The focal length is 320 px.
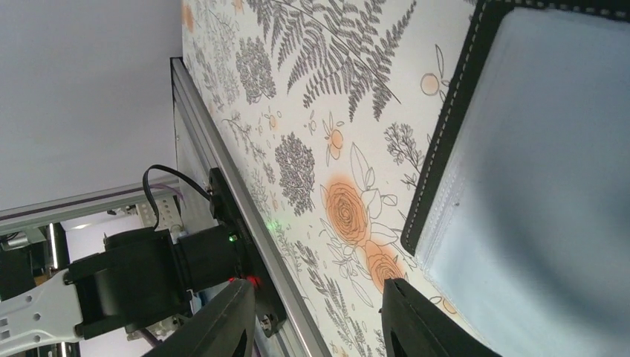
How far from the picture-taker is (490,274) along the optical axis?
104mm

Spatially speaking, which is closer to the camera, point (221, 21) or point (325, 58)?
point (325, 58)

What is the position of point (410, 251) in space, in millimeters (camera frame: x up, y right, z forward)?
(-31, 42, 143)

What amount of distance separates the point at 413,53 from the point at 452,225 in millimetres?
67

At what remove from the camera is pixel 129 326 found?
0.883 ft

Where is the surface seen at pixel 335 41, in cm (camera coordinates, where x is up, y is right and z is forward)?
(7.0, 1.0, 16.0)

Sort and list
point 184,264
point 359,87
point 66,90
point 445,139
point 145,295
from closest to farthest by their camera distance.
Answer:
1. point 445,139
2. point 359,87
3. point 145,295
4. point 184,264
5. point 66,90

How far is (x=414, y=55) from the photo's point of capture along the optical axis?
123 millimetres

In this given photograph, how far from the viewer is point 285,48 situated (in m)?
0.202

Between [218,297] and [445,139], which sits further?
[445,139]

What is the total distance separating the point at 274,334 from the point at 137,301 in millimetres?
140

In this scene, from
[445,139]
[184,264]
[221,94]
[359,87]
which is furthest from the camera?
[221,94]

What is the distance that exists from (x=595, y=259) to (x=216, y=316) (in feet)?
0.301

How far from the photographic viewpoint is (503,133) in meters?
0.091

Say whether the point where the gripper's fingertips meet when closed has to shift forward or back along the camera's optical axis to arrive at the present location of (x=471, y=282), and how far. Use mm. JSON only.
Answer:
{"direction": "forward", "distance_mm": 17}

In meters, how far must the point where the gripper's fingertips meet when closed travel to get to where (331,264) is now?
0.123

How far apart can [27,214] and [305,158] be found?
24.29 inches

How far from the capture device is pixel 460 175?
0.107m

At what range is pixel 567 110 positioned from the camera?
7.6 centimetres

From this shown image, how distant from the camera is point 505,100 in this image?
89mm

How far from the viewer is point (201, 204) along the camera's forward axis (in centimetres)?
50.3

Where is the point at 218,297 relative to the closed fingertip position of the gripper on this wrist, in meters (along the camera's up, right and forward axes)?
(0.005, -0.026, -0.017)

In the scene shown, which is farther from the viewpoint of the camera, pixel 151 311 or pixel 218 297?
pixel 151 311

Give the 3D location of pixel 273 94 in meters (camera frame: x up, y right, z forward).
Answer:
(0.063, -0.031, 0.230)

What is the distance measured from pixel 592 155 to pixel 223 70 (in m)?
0.298

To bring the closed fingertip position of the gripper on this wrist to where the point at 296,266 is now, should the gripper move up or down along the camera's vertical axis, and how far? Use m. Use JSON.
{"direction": "down", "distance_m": 0.038}

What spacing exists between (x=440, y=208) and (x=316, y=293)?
160 mm
